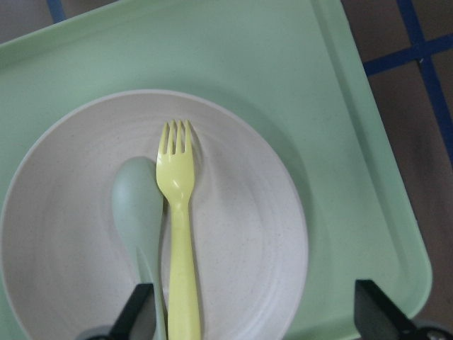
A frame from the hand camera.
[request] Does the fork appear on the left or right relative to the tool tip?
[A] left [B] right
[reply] A
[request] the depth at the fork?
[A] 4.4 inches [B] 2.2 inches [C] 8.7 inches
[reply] C
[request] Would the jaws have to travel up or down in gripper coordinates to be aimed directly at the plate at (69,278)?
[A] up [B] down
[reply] B
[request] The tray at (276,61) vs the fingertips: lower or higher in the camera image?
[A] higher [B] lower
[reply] A
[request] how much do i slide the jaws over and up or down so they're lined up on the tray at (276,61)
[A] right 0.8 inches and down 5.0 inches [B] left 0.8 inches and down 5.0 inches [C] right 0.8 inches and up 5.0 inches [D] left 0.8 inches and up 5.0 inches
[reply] C
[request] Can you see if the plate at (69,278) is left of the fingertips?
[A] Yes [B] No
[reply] A
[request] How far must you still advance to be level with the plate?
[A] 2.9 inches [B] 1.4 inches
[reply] A
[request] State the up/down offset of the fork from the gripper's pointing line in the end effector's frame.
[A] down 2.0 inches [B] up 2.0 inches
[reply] B
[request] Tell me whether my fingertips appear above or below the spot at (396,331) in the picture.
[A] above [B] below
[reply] A
